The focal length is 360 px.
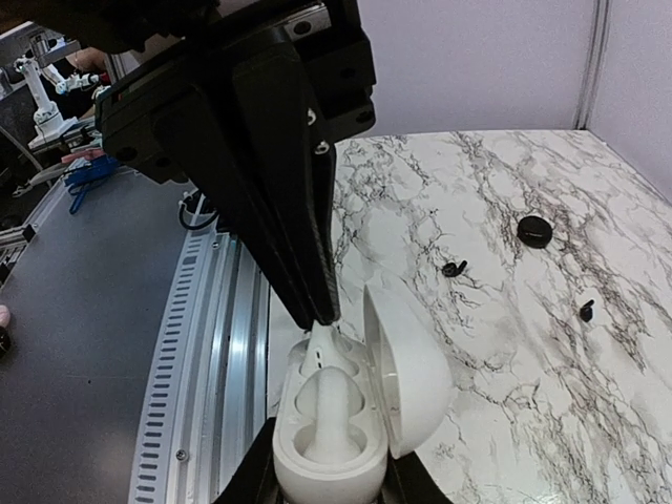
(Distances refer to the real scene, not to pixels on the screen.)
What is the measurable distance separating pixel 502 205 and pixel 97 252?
616 millimetres

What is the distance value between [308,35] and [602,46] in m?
0.876

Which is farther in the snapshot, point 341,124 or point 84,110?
point 84,110

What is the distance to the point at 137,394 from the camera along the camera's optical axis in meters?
0.313

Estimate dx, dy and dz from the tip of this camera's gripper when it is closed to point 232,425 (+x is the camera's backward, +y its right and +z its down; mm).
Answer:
(-194, -85, 104)

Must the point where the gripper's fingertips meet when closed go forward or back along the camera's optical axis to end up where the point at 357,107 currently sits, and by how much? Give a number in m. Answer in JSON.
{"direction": "forward", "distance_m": 0.044}

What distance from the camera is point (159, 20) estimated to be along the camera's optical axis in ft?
0.226

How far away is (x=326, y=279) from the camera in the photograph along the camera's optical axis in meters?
0.101

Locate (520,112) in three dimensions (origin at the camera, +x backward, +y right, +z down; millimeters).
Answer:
(-711, 444, -314)

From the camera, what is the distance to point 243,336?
1.177 feet

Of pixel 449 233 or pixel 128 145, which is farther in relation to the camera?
pixel 449 233

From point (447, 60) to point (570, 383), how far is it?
2.027ft

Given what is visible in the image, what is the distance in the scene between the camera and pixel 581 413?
251mm

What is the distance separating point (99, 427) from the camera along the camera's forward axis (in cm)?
28.4

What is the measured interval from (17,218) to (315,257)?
3.266 m

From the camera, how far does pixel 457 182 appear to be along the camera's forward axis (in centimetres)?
53.0

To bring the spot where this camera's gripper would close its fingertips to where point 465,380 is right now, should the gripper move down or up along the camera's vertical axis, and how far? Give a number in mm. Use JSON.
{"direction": "down", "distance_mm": 67}

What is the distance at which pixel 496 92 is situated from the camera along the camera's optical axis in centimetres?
67.9

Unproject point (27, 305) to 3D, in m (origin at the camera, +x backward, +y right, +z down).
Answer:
(-0.414, -0.454, 0.084)

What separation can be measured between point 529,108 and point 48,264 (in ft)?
3.350

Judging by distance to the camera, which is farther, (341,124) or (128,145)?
(341,124)

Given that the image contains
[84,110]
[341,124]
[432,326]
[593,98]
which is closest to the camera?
[341,124]

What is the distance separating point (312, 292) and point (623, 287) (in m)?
0.447

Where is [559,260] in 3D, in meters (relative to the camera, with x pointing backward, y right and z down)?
(-0.389, 0.291, 0.014)

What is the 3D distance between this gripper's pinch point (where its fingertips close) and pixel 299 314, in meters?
0.036

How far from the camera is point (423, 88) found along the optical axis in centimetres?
66.9

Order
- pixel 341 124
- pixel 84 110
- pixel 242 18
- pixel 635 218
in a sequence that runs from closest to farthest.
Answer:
pixel 242 18 → pixel 341 124 → pixel 635 218 → pixel 84 110
